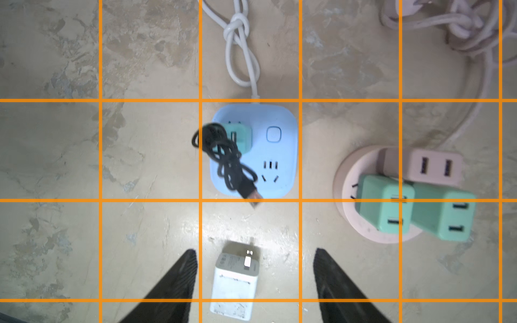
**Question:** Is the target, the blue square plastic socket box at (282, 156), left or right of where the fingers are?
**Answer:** right

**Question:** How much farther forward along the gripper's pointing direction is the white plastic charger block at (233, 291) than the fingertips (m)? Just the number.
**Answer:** 0.067

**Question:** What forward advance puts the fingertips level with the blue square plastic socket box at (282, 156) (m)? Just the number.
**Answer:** 0.118

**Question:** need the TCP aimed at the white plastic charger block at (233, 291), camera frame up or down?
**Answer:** down

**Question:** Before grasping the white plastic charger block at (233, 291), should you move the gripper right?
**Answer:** No

